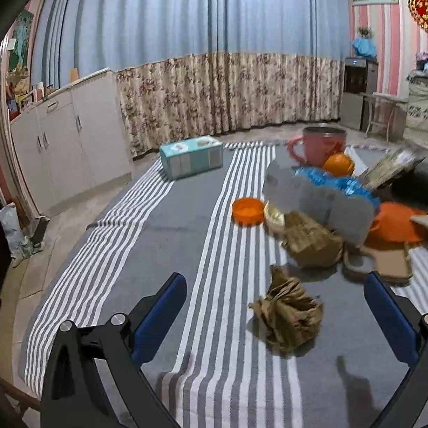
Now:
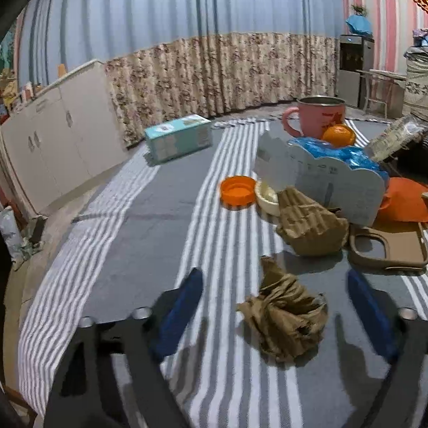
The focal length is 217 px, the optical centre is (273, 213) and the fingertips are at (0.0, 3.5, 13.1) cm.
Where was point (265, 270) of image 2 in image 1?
[273, 276]
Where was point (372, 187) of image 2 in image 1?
[364, 212]
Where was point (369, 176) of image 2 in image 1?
[362, 203]
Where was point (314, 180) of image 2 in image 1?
[316, 204]
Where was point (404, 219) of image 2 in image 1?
[392, 239]
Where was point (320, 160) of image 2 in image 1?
[321, 188]
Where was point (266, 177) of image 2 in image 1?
[273, 200]
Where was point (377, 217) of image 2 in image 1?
[367, 237]
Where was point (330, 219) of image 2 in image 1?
[327, 238]
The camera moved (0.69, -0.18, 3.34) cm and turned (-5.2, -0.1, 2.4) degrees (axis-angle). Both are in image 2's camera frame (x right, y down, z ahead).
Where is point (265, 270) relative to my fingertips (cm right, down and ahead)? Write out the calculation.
Same point in image 1: (273, 276)
Lens distortion: small
Corrected for the turn = (273, 276) rotated by (5.2, 0.1, -2.4) degrees = (276, 255)
Parallax in y = 255 - 270 = -15 px
Pixels from centre = 255 - 213 = 42 px
Depth = (focal length * move down - pixels from centre * move ahead) / parallax = (217 * (-0.18) - 42 * 3.34) / (-15) = (-39.06 - 140.28) / (-15) = -179.34 / (-15) = 12.0 cm
Right of the camera = (x - centre x) * depth / focal length = (265 - 273) * 12.0 / 217 = -0.4 cm
Down from the camera = (y - centre y) * depth / focal length = (270 - 213) * 12.0 / 217 = 3.2 cm
Offset = (right, down, depth) - fingertips = (-0.4, 3.2, 12.0) - (0.0, 3.5, 13.1) = (-0.4, -0.3, -1.1) cm
Would closing now pinch that exact spot? yes
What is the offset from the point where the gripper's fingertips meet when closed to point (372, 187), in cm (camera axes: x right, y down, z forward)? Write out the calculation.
Same point in image 1: (364, 212)
Lens distortion: small
Corrected for the turn = (364, 212) rotated by (5.2, 0.1, -2.4) degrees = (364, 188)
Parallax in x = 364 - 372 = -8 px, too small to triangulate
Estimated depth ~ 15.6 cm
Right of the camera ~ 7.7 cm
Down from the camera ~ -2.1 cm
Offset = (right, down, depth) - fingertips = (7.7, -2.1, 15.6) - (0.0, 3.5, 13.1) = (7.7, -5.6, 2.5) cm
Would closing now pinch that exact spot? no
